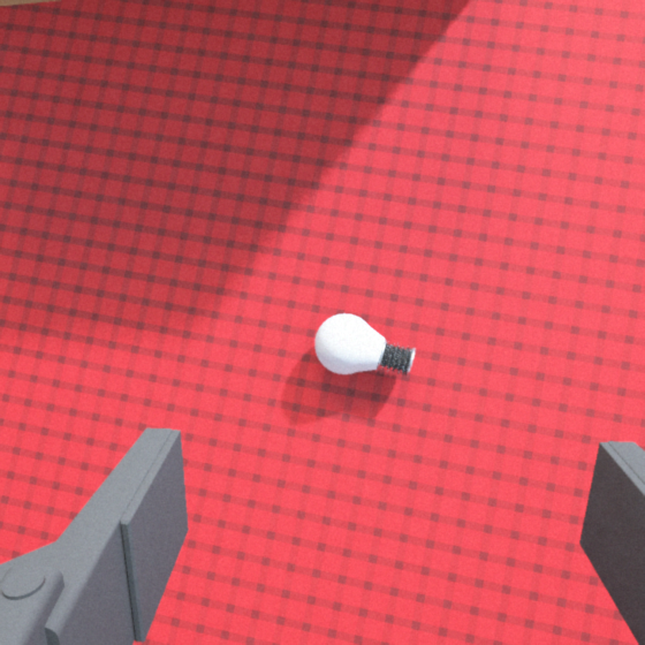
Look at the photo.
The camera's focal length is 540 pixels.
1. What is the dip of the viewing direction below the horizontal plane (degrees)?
82
